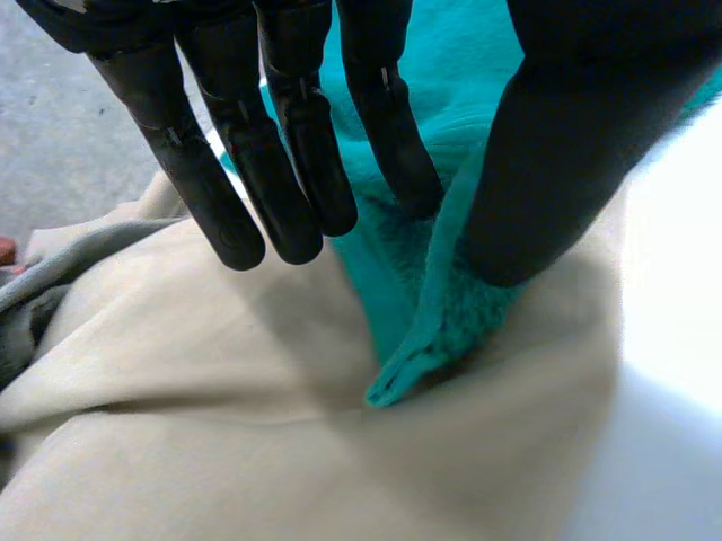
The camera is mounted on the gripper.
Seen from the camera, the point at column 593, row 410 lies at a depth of 12 cm.
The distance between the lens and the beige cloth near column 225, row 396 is 14 cm.
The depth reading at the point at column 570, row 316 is 13 cm.
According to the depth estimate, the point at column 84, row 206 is 54 cm from the camera.
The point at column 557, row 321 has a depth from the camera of 13 cm.
